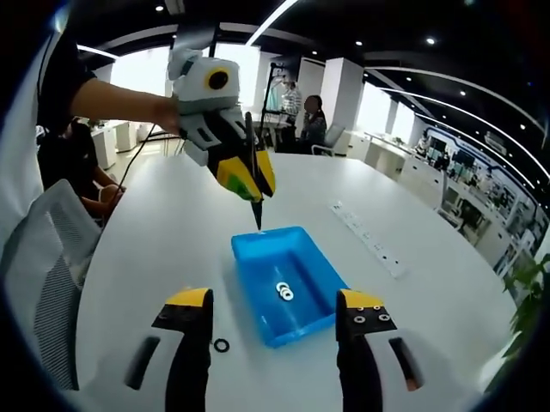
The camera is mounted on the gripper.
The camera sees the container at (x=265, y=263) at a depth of 0.292 meters.
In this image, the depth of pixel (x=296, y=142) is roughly 2.141 meters.
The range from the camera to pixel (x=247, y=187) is 0.154 meters.
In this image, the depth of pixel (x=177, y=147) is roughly 3.004 meters.
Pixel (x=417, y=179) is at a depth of 1.821 meters.
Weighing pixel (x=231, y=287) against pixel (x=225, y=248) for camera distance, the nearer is pixel (x=231, y=287).
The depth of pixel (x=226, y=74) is 0.146 meters.
